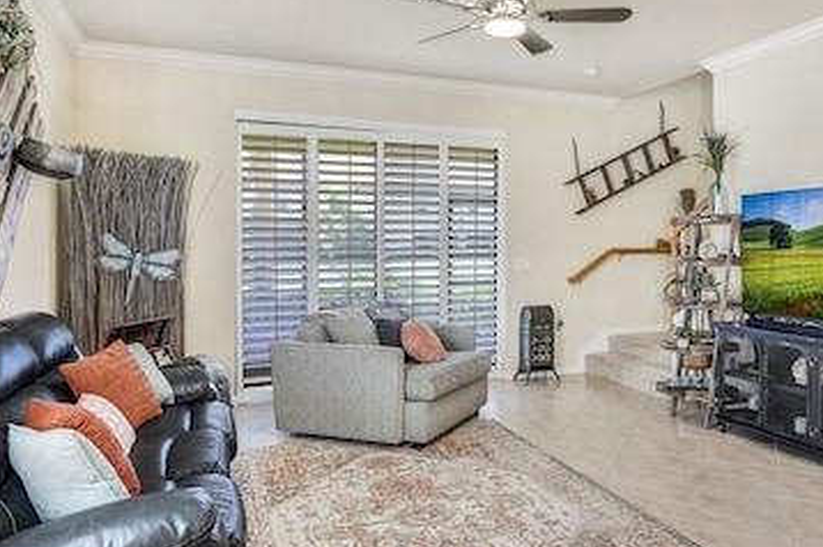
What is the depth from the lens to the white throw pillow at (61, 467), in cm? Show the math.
Opposite edges: (8, 426), (129, 498)
Real size across the line of sight ≈ 40.2 cm
Size in pixels = √((129 - 8)² + (498 - 426)²) = 141 px
Focal length ≈ 670 px
Distance from the camera = focal length × real size / size in pixels = 670 × 40.2 / 141 = 191.0 cm
